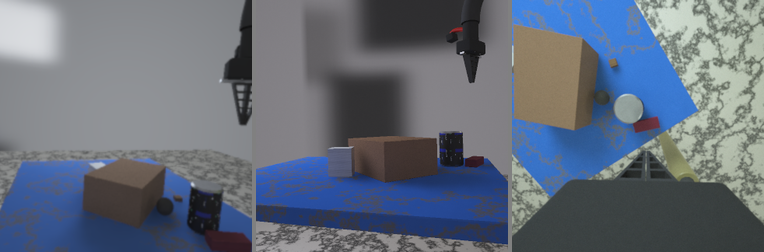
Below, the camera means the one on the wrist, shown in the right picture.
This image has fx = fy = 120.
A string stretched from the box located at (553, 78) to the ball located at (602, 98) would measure 4.8 inches.
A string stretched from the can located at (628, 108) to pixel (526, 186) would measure 78.5 inches.
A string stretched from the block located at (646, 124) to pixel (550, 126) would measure 13.3 inches.
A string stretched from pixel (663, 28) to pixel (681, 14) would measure 7.6 inches.
